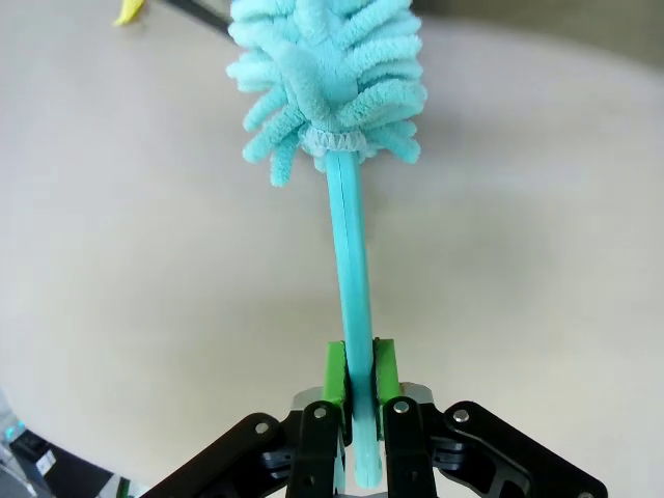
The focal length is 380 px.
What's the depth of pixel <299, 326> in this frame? The estimated depth of pixel <299, 326> from the camera is 0.23 meters.
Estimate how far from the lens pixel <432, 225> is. The range from the camera to pixel <432, 225> is 0.20 meters.
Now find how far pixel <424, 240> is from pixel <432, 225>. Measured point to point, pixel <432, 225> and pixel <424, 240> are 0.01 meters apart.
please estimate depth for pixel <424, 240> From the viewpoint of this photo, pixel <424, 240> is 0.21 meters away.
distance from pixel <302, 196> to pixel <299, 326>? The real-world distance between pixel <302, 196> and pixel <299, 326> is approximately 0.08 meters.
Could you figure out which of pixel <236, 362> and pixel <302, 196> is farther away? As for pixel <236, 362> and pixel <302, 196>, the farther away is pixel <236, 362>.
